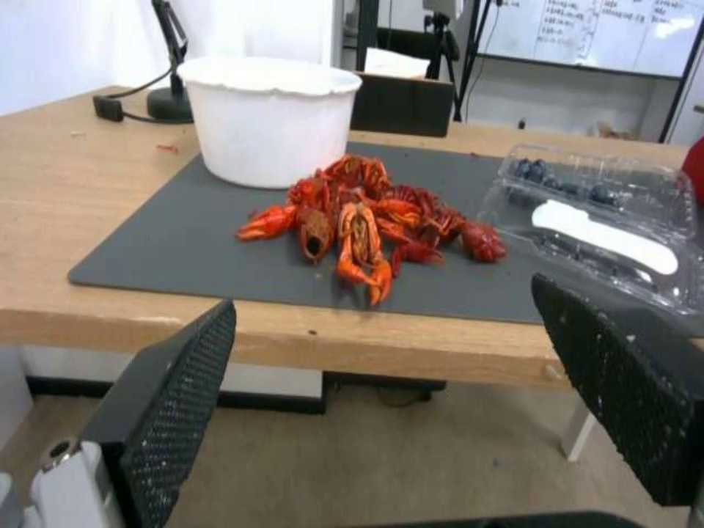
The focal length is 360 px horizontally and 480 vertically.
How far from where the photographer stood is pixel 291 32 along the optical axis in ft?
2.420

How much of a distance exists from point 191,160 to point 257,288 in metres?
0.279

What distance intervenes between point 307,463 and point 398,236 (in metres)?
0.890

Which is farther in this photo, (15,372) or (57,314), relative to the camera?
(15,372)

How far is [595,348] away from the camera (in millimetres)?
88

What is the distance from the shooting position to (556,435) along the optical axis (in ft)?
3.953

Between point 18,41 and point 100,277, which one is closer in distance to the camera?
point 100,277

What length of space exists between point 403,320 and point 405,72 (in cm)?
53.3

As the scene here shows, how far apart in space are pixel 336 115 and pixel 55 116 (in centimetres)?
51.1

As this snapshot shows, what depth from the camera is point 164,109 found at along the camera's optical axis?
617 mm

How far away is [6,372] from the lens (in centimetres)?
108.1

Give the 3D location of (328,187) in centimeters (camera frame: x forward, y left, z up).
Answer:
(37.6, 2.4, 6.2)

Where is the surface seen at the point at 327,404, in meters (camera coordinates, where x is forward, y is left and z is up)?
(1.227, 0.084, -0.357)

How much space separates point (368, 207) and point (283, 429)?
0.937 m

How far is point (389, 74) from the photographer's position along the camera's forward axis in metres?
0.692

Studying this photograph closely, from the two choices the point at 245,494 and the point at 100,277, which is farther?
the point at 245,494

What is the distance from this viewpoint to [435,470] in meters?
1.079

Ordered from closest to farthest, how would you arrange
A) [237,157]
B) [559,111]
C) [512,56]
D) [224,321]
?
[224,321] → [237,157] → [512,56] → [559,111]

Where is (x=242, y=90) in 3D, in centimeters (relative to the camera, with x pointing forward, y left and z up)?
(36.5, 11.3, 13.6)

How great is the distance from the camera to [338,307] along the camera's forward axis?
0.271 m

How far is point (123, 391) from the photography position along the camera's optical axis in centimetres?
7.6

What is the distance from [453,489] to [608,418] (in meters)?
1.092

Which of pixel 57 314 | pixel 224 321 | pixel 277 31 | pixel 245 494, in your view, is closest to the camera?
pixel 224 321
